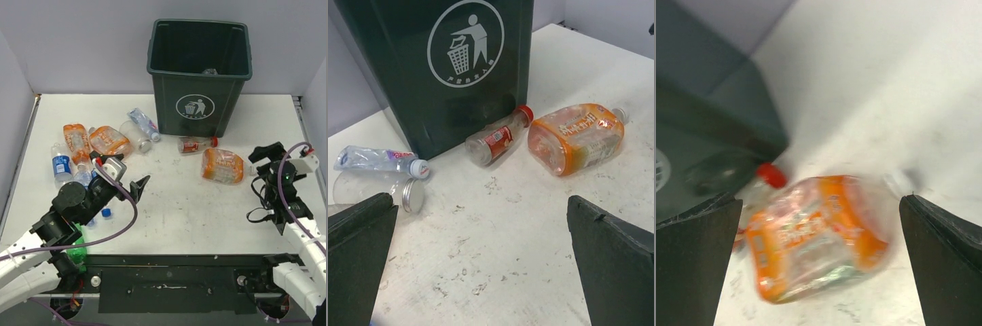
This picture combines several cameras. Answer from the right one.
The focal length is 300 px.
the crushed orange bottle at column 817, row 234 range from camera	30 centimeters
